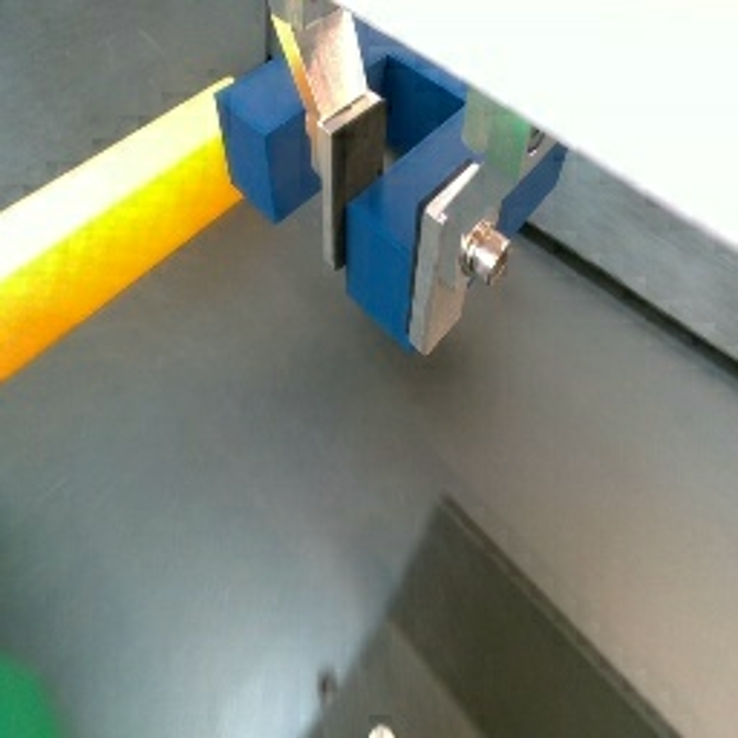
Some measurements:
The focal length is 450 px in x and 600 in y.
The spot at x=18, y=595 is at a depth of 17.2 centimetres.
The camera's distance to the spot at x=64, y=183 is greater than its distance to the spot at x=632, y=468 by 3.8 centimetres.
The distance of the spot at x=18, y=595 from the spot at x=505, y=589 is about 18.0 centimetres.
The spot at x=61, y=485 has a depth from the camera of 19.3 centimetres.
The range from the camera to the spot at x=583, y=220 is 24.1 centimetres.
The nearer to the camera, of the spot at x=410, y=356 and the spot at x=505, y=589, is the spot at x=505, y=589.
